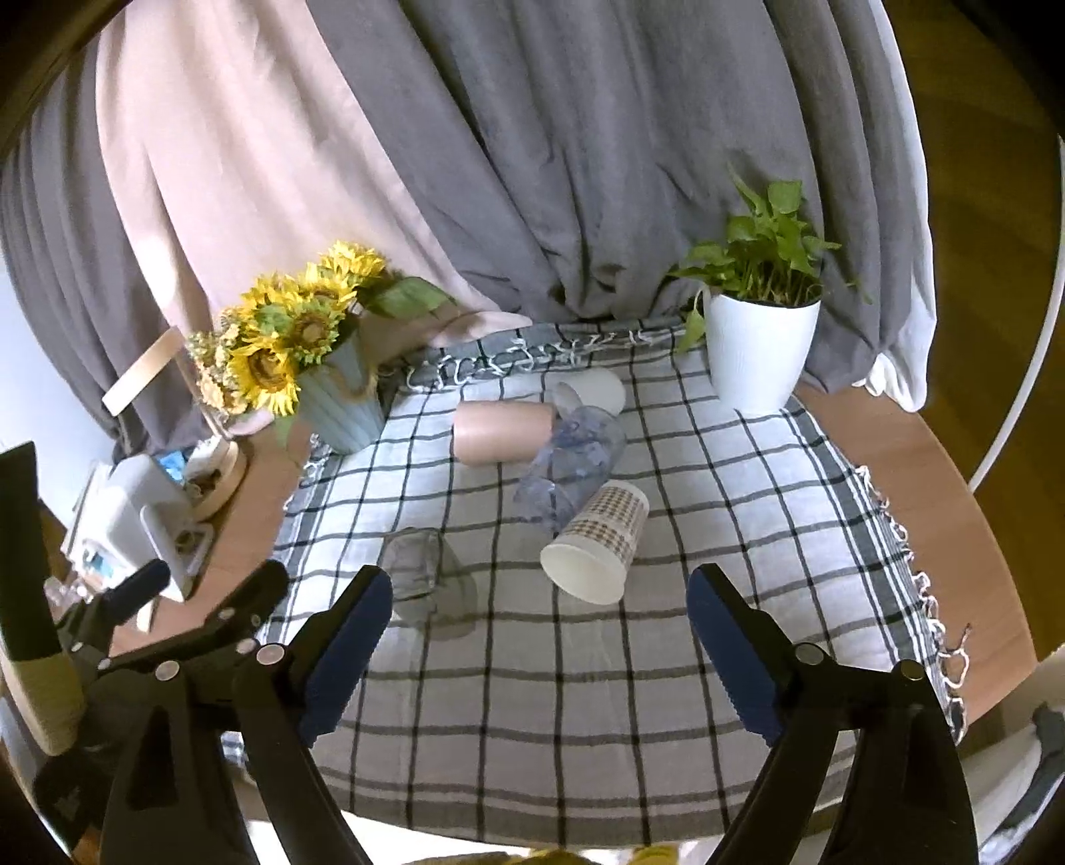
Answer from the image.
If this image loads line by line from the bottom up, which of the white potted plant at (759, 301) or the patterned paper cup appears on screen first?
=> the patterned paper cup
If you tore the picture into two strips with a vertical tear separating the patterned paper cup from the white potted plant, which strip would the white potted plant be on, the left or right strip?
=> right
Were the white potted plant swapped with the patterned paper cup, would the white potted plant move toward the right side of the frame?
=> no
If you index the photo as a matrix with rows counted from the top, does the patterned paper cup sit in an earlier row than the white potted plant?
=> no
